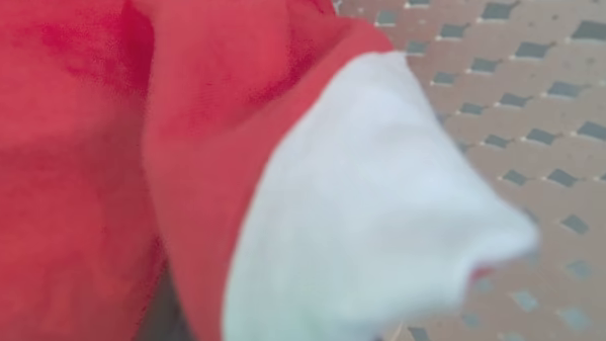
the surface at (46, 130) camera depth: 11.7 centimetres.
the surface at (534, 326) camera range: 13.5 centimetres.
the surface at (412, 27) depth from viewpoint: 12.4 centimetres.
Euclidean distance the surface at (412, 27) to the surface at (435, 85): 1.9 centimetres.
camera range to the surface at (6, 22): 11.4 centimetres.
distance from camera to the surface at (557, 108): 11.5 centimetres.
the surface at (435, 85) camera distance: 13.6 centimetres.
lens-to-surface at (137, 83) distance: 11.9 centimetres.
